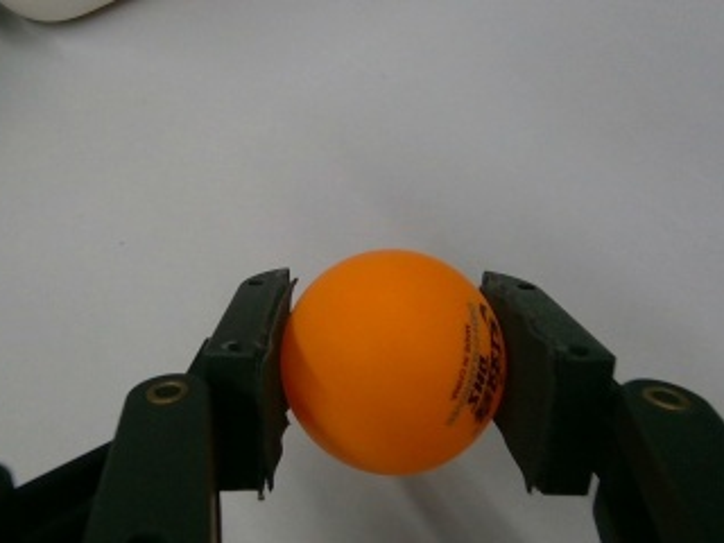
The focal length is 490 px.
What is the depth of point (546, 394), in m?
0.071
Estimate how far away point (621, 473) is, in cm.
6.5
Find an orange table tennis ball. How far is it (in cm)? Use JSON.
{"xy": [392, 349], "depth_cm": 7.2}
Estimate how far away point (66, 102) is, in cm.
22.0
